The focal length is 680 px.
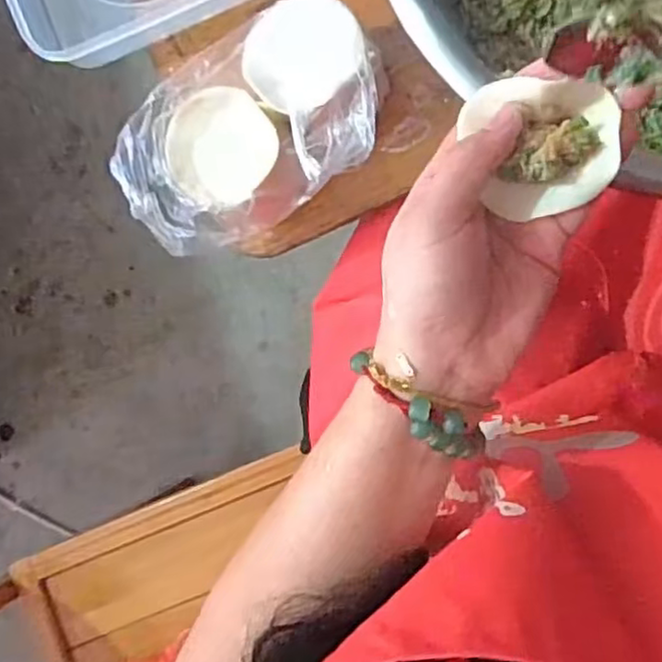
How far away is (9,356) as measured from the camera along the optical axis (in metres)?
1.201

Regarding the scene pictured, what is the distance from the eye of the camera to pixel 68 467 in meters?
1.216

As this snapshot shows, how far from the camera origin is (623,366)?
0.432 meters

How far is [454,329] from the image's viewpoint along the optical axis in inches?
10.65

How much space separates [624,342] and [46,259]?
3.175 ft

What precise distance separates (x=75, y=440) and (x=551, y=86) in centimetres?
109.6

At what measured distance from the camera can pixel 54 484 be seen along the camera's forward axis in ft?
4.027

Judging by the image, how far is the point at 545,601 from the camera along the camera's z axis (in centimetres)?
20.8

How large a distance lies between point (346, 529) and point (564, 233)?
164 millimetres

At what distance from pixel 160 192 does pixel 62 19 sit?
7.97 inches

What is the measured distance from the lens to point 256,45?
1.414ft

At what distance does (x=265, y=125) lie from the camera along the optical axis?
43.9 centimetres

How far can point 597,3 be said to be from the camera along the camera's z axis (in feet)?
1.181

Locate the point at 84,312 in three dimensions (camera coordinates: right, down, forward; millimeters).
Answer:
(-374, -36, 1170)

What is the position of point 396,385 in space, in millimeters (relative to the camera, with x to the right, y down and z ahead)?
(30, 22, 287)

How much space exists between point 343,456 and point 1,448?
1.048m

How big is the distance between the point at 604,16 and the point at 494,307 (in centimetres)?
12.1

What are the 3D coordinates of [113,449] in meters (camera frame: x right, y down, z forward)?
(-0.329, 0.182, 1.185)
